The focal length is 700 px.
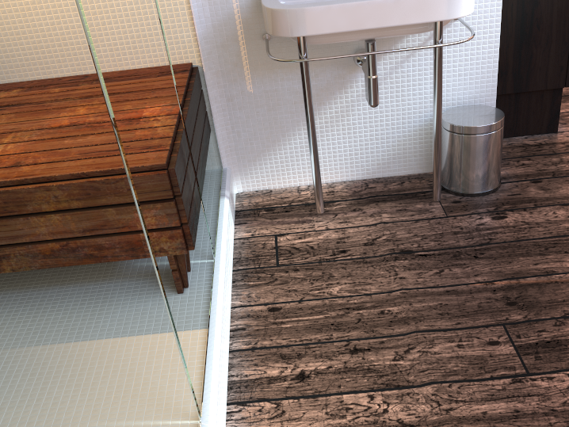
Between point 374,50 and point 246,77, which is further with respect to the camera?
point 246,77

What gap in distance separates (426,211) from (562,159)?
0.67m

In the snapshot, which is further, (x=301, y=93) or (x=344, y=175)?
(x=344, y=175)

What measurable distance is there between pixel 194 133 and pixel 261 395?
0.77 metres

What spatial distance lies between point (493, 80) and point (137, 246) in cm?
183

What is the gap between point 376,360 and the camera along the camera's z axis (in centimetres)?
183

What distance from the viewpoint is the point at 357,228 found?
96.2 inches

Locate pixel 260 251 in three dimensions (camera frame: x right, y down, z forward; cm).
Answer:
(-8, 13, 238)

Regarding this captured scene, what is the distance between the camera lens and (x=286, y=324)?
6.58ft

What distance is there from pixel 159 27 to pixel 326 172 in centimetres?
120

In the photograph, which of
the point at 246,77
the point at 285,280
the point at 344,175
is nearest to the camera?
the point at 285,280

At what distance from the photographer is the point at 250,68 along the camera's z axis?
99.5 inches

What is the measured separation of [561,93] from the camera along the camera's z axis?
114 inches

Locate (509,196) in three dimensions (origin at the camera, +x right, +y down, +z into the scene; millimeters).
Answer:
(814, -62, 2536)

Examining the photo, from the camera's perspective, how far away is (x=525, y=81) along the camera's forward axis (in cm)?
285

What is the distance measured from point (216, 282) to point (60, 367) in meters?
1.26

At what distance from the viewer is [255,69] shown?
253 centimetres

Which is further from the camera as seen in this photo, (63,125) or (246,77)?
(246,77)

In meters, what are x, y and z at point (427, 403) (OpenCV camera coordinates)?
(0.35, 0.46, 1.68)

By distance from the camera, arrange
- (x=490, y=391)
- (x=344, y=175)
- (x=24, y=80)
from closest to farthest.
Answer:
(x=24, y=80) < (x=490, y=391) < (x=344, y=175)

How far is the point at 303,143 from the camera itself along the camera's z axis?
8.82 feet

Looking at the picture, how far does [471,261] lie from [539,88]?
1042 millimetres

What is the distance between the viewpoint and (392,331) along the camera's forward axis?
1.93 m
